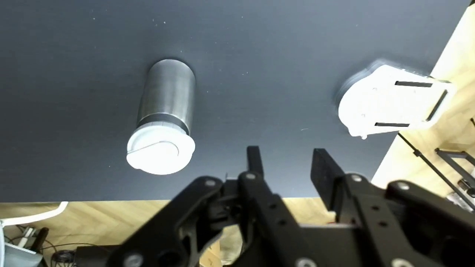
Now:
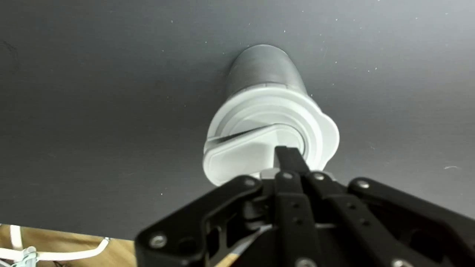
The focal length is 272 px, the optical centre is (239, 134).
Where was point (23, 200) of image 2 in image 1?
out of view
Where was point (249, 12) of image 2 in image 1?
[154, 39]
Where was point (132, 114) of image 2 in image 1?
[75, 113]
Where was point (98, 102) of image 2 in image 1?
[44, 106]
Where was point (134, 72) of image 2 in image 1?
[71, 83]
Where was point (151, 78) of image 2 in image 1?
[86, 86]
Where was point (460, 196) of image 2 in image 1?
[314, 145]
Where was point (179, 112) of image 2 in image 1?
[112, 109]
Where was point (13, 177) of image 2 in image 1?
out of view
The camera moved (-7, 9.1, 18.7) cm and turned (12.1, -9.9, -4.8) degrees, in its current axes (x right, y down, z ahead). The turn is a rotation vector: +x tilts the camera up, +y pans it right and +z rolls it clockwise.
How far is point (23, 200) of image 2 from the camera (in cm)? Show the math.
In image 1: out of view, so can't triangulate
Estimated depth ≈ 53.5 cm
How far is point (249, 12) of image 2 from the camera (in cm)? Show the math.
In image 1: (154, 39)
Lens distortion: small
With the camera's turn undone = (154, 39) rotated by (-12.1, 9.9, 4.8) degrees = (212, 98)
Parallax in y = 98 - 12 = 86 px
Pixels from centre = 98 - 134 = -36 px
Depth = (focal length * move down - pixels from centre * move ahead) / parallax = (272 * 9.1 - (-36) * 18.7) / 86 = (2475.2 - (-673.2)) / 86 = 3148.4 / 86 = 36.6 cm
